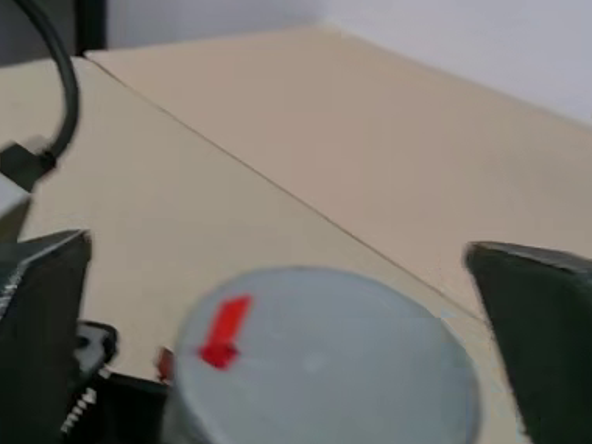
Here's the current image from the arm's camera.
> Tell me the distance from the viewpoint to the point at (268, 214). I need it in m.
roughly 0.431m
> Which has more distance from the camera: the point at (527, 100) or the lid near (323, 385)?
the point at (527, 100)
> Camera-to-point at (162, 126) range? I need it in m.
roughly 0.534m
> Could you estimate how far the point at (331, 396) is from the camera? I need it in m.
roughly 0.092m
